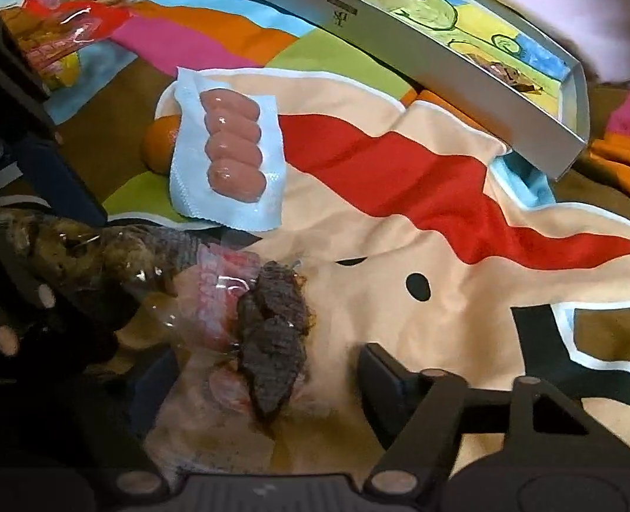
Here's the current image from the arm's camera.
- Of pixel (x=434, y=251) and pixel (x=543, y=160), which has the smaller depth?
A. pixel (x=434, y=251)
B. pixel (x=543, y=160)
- A.
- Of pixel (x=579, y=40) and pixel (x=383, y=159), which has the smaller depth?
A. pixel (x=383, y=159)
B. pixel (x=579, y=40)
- A.
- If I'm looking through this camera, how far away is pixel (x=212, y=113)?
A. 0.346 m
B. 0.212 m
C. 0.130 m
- B.
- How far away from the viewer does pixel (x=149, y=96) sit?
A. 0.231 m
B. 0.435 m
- A.
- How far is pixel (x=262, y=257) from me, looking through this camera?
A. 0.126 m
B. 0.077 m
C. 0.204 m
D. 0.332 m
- C.
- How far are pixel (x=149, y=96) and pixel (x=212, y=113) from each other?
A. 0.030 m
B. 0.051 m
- B.
